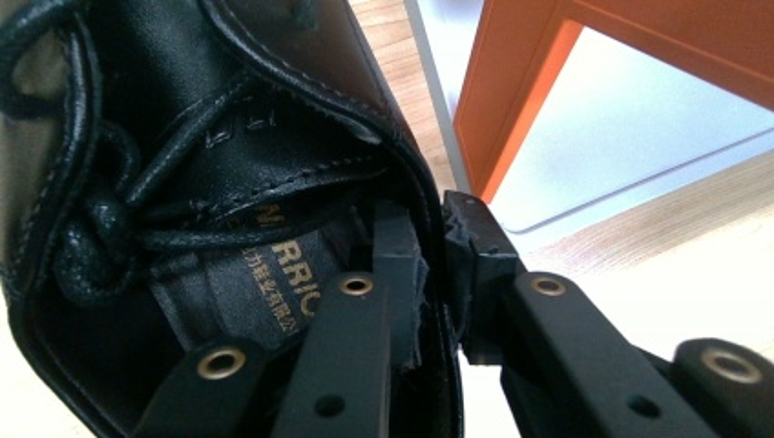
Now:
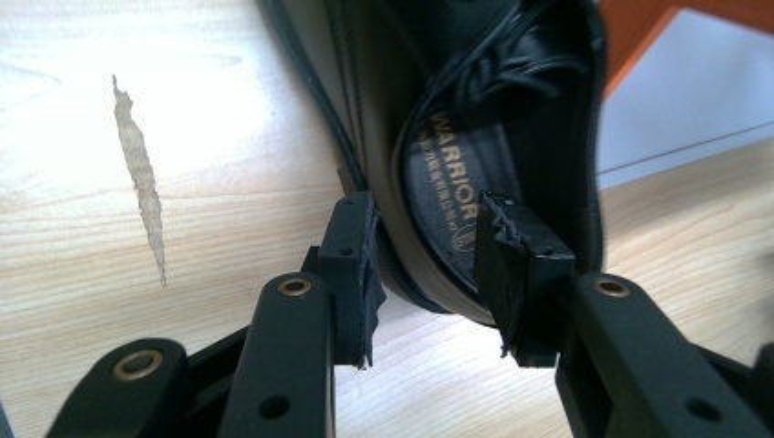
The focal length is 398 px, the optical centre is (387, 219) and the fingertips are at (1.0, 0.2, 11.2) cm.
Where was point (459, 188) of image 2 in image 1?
[304, 299]
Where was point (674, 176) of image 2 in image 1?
[672, 200]
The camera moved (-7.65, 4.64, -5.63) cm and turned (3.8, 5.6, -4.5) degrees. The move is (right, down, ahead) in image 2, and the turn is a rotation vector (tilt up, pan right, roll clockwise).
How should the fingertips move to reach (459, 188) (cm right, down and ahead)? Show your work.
In image 1: (304, 299)
Lens distortion: small
With the camera's turn undone = (304, 299) rotated by (-3.8, -5.6, 4.5) degrees = (253, 321)
Disparity in x = 253 − 459 = -206 px
Pixels from centre = 253 − 387 = -134 px
Depth = (focal length × move right − pixels from centre × move ahead) / disparity = (398 × (-7.65) − (-134) × (-5.63)) / (-206) = (-3044.7 − 754.42) / (-206) = -3799.12 / (-206) = 18.4 cm
Right of the camera = (x − centre x) × depth / focal length = (459 − 387) × 18.4 / 398 = 3.3 cm
Down from the camera = (y − centre y) × depth / focal length = (188 − 219) × 18.4 / 398 = -1.4 cm
From the fingertips = (right, down, depth) − fingertips = (3.3, -1.4, 18.4) − (1.0, 0.2, 11.2) = (2.3, -1.6, 7.2) cm
Would closing now pinch that exact spot? no
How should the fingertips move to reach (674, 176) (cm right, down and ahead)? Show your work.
In image 1: (672, 200)
Lens distortion: small
With the camera's turn undone = (672, 200) rotated by (-3.8, -5.6, 4.5) degrees = (617, 246)
Disparity in y = 246 − 176 = 70 px
Pixels from centre = 246 − 219 = 27 px
Depth = (focal length × move down − pixels from centre × move ahead) / disparity = (398 × 4.64 − 27 × (-5.63)) / 70 = (1846.72 − (-152.01)) / 70 = 1998.73 / 70 = 28.6 cm
Right of the camera ≈ 20.9 cm
Down from the camera ≈ -3.2 cm
From the fingertips = (right, down, depth) − fingertips = (20.9, -3.2, 28.6) − (1.0, 0.2, 11.2) = (19.9, -3.4, 17.4) cm
Would closing now pinch that exact spot? no
